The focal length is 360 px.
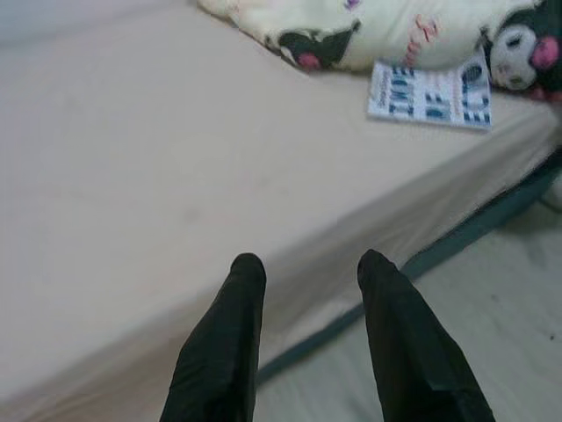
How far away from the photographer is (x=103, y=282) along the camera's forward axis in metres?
0.409

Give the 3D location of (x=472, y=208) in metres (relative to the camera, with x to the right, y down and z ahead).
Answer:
(0.306, -0.001, 0.580)

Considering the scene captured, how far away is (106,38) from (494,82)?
2.632 feet

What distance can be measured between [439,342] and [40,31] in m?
1.088

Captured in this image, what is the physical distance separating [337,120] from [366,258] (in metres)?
0.477

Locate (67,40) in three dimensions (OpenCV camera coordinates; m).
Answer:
(-0.499, -0.389, 0.823)

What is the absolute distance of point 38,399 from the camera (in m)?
0.364

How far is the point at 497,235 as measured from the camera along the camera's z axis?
0.918m

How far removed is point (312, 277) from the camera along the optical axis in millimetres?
482

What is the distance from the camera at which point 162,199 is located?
0.479 metres

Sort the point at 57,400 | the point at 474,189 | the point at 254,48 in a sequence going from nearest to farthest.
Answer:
the point at 57,400 → the point at 474,189 → the point at 254,48

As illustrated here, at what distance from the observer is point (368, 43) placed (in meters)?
0.613

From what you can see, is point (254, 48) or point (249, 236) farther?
point (254, 48)

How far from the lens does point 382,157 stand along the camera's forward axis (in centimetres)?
50.4

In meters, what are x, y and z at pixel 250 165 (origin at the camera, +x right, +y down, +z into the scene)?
(-0.047, -0.061, 0.507)

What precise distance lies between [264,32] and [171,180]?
432 mm

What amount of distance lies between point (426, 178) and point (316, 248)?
18.0cm

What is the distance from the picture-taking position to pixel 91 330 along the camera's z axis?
0.379 m

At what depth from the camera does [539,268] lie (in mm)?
862

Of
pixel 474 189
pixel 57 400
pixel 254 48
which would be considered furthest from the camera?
pixel 254 48

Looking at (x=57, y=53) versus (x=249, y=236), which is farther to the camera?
(x=57, y=53)

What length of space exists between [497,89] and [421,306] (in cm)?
65.4

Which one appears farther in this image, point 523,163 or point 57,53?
point 57,53
